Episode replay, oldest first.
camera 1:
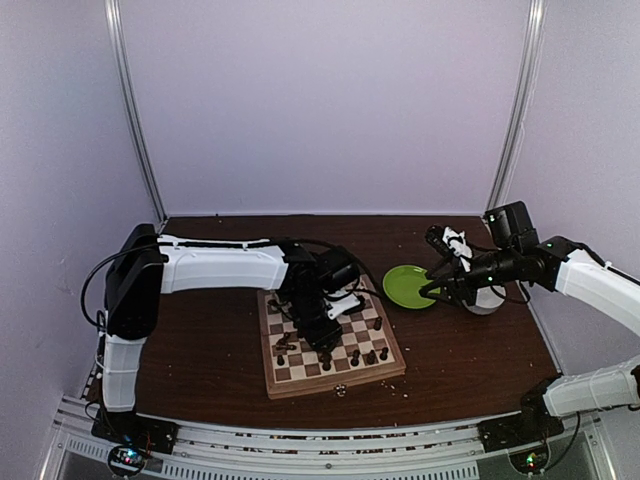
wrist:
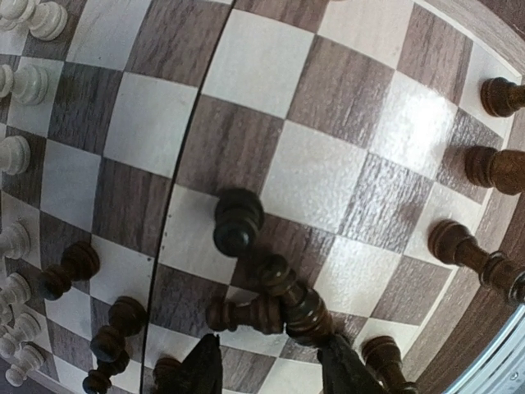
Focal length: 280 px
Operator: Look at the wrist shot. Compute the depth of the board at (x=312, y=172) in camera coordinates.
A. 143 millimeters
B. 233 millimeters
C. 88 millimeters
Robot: C
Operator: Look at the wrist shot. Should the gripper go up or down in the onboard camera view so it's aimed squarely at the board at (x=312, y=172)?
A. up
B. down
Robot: A
